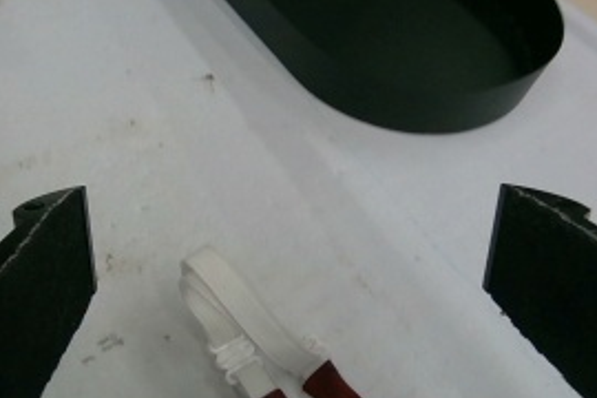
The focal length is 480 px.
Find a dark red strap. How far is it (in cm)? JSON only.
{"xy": [273, 352], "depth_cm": 15.7}
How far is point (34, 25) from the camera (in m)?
0.280
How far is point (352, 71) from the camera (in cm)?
22.5
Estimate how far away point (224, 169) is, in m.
0.227
